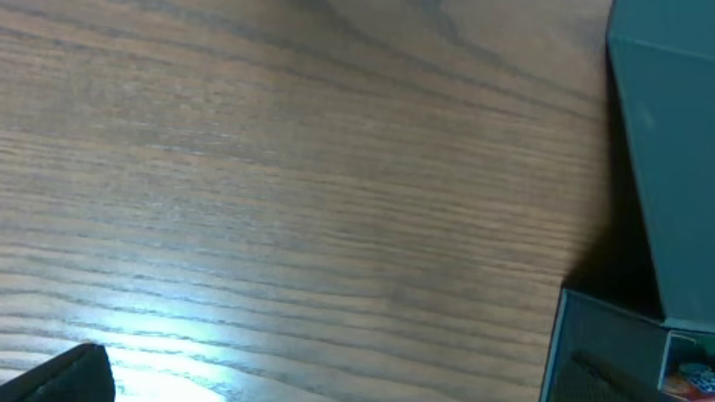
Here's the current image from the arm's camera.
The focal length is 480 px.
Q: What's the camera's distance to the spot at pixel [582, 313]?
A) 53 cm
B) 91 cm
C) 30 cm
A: C
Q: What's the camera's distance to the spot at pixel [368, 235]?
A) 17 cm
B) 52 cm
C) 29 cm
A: C
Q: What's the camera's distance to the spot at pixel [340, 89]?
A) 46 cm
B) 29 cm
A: B
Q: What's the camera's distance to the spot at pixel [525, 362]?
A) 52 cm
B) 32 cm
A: B
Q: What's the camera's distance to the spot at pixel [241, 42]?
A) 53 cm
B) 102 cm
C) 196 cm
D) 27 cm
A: D
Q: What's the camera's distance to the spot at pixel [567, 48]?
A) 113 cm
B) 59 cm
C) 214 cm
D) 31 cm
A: D
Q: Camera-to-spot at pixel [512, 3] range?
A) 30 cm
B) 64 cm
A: A
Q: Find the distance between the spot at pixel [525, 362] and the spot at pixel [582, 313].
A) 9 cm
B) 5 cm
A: B
